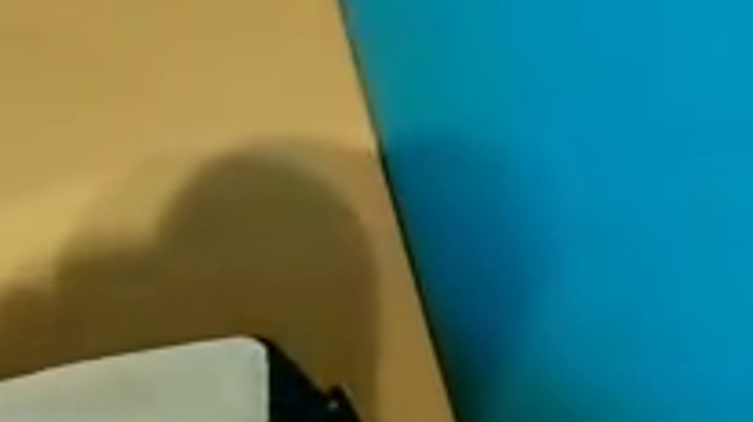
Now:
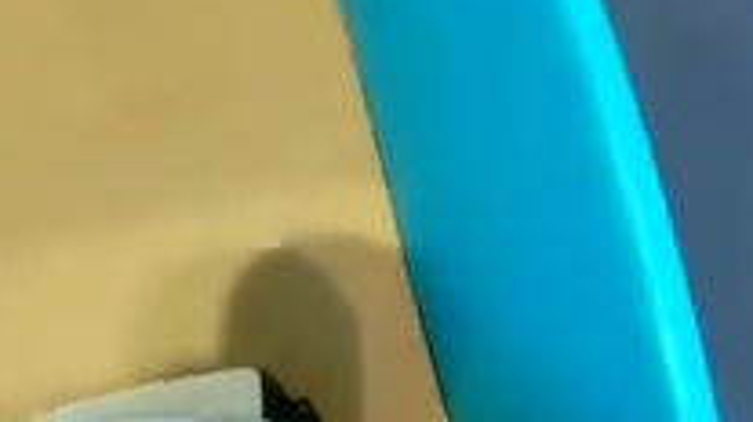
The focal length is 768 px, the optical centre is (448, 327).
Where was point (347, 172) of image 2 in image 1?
[320, 89]
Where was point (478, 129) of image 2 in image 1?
[533, 18]
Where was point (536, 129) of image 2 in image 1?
[661, 3]
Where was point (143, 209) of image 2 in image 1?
[37, 169]
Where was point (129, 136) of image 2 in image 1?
[18, 70]
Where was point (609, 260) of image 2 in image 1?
out of view
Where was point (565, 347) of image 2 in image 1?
[698, 388]
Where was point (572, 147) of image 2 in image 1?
out of view
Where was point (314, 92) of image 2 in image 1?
out of view
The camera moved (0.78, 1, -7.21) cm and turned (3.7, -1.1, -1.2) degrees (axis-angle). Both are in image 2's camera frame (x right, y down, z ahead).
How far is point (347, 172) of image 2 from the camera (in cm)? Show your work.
Same point in image 1: (320, 89)
Lens distortion: too large to triangulate
Depth: about 25.1 cm
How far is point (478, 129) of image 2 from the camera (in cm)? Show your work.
Same point in image 1: (533, 18)
Lens distortion: too large to triangulate
Depth: about 17.6 cm
